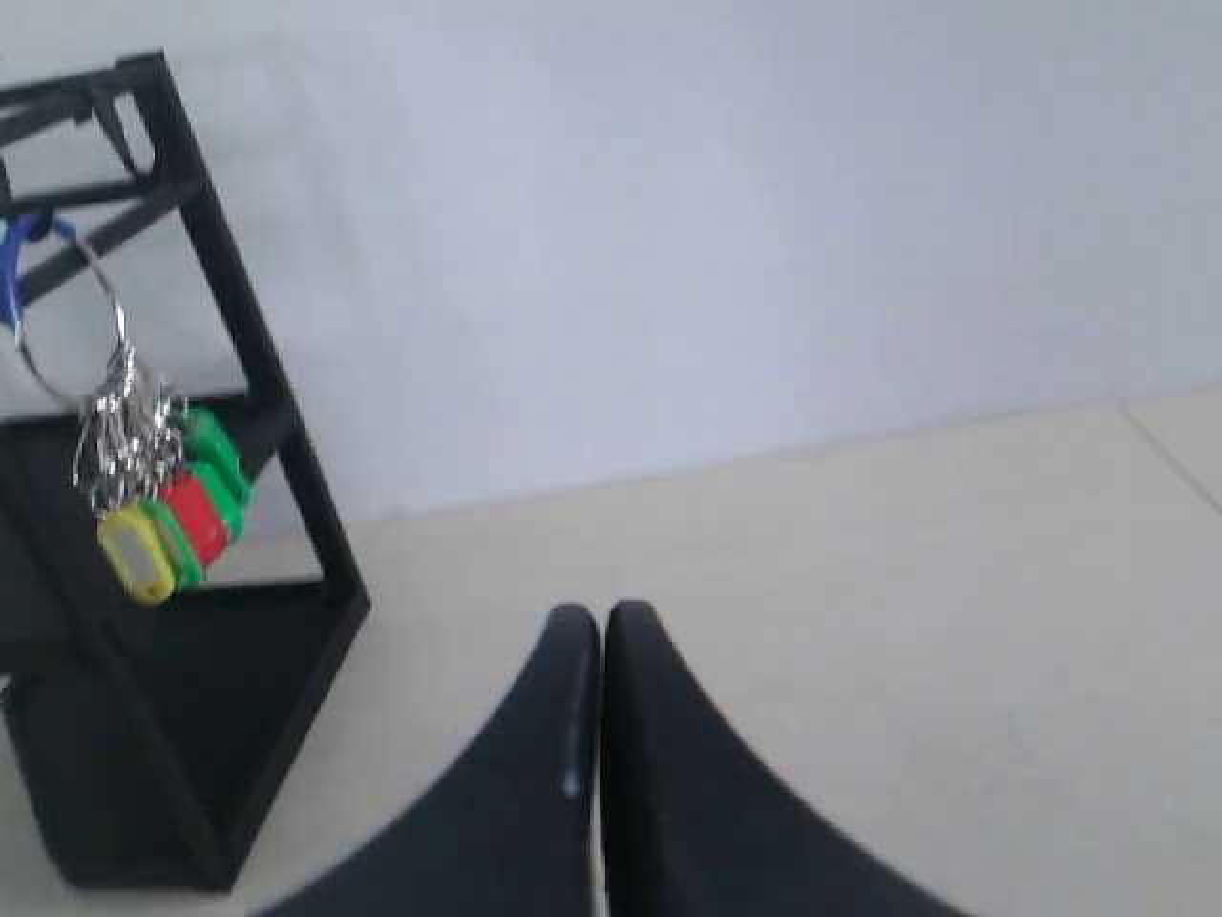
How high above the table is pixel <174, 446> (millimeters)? 229 mm.
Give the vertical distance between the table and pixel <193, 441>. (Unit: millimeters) 225 mm.
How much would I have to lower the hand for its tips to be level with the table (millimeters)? 343 mm.
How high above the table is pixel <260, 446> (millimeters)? 173 mm.
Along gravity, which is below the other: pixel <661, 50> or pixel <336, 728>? Pixel <336, 728>.
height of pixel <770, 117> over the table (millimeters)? 272 mm.
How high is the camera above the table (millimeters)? 429 mm.
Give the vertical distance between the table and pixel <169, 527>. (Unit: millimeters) 210 mm.
